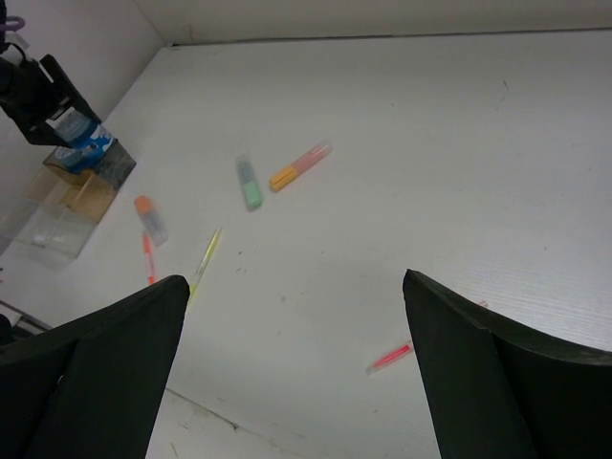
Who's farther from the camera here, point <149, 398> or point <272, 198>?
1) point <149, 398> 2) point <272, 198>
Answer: 2) point <272, 198>
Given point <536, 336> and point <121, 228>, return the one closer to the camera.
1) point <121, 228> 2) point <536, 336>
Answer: 2) point <536, 336>
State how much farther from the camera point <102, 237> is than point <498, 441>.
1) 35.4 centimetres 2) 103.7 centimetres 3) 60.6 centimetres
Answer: 3) 60.6 centimetres
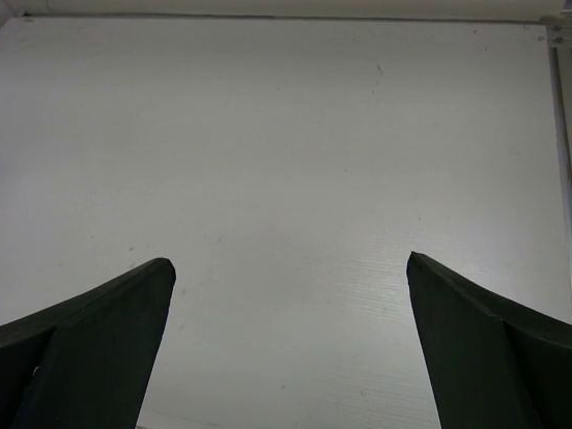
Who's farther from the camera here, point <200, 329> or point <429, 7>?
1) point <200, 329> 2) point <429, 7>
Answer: 2) point <429, 7>
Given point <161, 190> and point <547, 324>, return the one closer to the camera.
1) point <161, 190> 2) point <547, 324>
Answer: 2) point <547, 324>
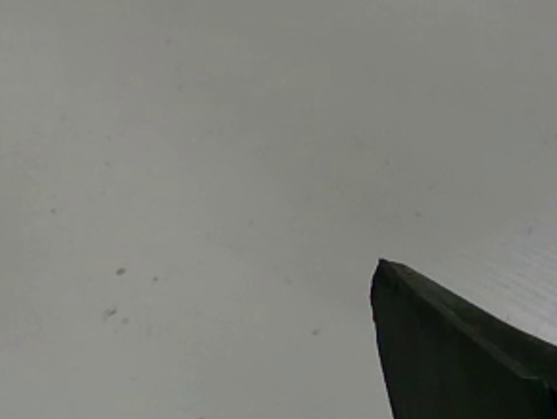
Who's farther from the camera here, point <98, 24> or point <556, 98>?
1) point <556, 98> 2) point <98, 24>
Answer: 2) point <98, 24>
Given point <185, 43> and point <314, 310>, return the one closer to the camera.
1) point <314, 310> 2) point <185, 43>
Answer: 1) point <314, 310>
